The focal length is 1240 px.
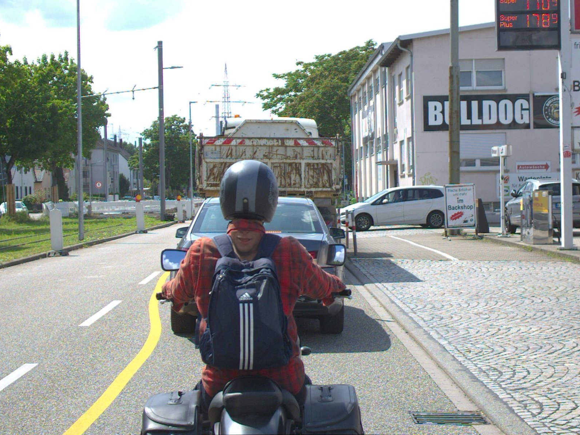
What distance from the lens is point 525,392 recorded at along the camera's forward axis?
9284 mm

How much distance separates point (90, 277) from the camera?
2193 centimetres

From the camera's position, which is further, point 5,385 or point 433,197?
point 433,197

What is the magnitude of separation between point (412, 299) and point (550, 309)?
8.22 feet

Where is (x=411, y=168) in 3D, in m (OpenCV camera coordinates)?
(5.50, -2.22, 55.91)

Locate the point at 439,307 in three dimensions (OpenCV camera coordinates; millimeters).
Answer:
(1910, 1136, 15816)

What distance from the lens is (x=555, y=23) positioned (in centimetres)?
2542

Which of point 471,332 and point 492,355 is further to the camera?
point 471,332

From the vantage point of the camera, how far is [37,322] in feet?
48.4

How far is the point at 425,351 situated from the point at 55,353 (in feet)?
11.7

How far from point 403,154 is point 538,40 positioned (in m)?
34.0

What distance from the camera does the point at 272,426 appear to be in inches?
184

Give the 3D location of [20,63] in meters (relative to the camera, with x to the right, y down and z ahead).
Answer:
(-12.90, -7.32, 59.51)

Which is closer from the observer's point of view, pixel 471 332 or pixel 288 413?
pixel 288 413

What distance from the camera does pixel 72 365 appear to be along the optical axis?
36.1ft

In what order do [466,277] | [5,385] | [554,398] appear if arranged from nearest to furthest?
[554,398] < [5,385] < [466,277]

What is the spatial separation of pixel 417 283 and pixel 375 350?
788 cm

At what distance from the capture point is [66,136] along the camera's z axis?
248 ft

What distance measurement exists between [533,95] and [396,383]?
4091cm

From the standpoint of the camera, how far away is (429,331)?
13.4 metres

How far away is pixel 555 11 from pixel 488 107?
24.3 meters

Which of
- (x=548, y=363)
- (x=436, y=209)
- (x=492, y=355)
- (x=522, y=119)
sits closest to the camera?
(x=548, y=363)

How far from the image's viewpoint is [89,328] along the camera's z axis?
13.8 meters
